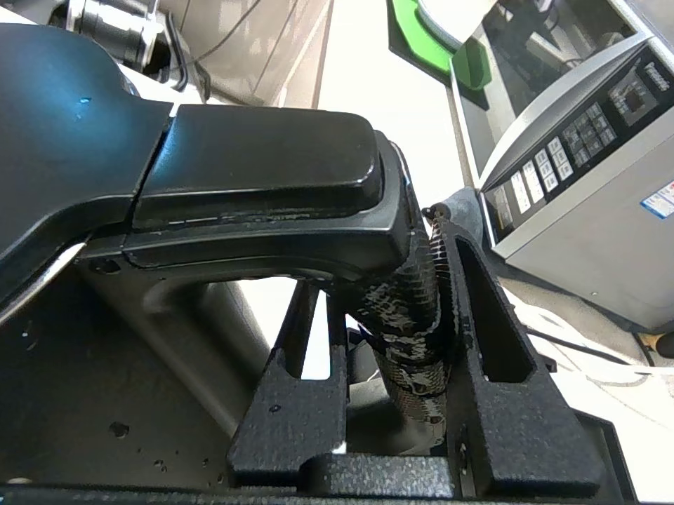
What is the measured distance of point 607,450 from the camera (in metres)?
0.49

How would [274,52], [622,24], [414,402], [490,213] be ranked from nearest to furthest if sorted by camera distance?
[414,402], [622,24], [490,213], [274,52]

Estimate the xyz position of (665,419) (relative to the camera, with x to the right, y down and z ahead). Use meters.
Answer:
(0.448, 0.228, 0.594)

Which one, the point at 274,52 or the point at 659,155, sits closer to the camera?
the point at 659,155

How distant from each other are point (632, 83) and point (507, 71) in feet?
0.83

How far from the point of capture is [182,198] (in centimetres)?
7.6

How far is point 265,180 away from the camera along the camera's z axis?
0.08 m

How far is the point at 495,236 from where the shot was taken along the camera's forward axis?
558 millimetres

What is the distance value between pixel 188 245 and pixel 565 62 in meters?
0.59

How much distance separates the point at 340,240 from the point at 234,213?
1.9 centimetres

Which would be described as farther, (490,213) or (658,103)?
(490,213)

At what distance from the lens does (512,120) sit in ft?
1.99

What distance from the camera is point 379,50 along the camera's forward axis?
33.83 inches

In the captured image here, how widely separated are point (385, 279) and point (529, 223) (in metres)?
0.47

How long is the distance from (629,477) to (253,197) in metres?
0.57

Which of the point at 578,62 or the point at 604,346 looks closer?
the point at 578,62

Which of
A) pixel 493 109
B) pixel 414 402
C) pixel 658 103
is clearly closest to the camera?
pixel 414 402

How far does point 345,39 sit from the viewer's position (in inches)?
32.52

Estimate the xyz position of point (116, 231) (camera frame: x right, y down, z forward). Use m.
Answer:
(-0.037, -0.003, 0.077)

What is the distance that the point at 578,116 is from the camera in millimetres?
488

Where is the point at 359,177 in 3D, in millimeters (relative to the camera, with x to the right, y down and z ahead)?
(4, -13, 81)

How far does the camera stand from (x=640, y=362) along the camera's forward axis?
2.111ft

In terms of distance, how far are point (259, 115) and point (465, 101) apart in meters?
0.74
